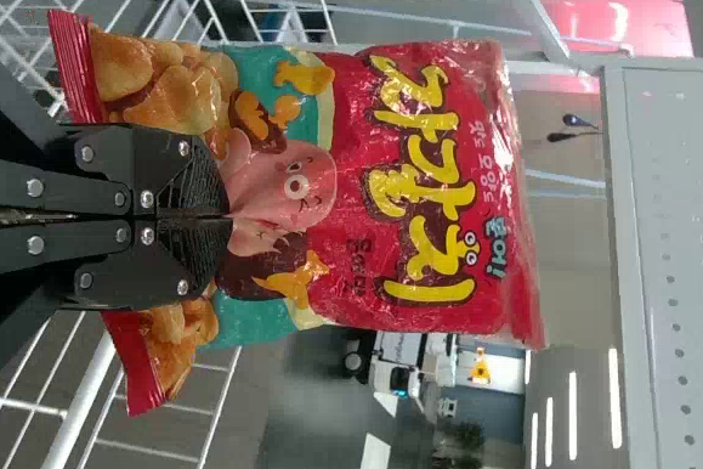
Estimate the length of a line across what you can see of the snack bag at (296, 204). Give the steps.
True span: about 12.1 cm
Endpoints: (296, 328), (297, 50)
Span in the image = sqrt((297 - 296)^2 + (328 - 50)^2) = 278 px
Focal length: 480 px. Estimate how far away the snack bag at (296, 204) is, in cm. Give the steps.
Depth = focal length * true span / span in the image = 480 * 12.1 / 278 = 20.9 cm
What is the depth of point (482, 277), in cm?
21.1
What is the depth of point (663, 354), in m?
0.286
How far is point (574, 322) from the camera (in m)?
1.738
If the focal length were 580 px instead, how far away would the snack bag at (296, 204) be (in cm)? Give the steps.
Depth = focal length * true span / span in the image = 580 * 12.1 / 278 = 25.2 cm
